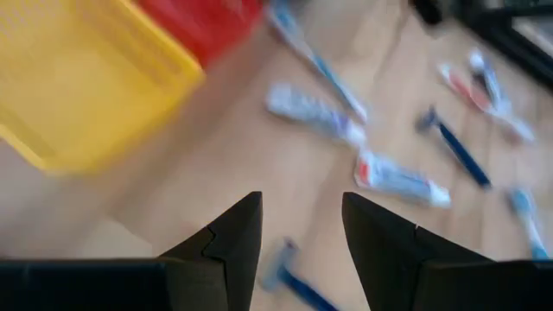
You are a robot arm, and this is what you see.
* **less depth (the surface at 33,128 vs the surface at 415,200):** the surface at 33,128
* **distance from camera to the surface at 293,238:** 0.23 metres
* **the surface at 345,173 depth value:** 0.28 metres
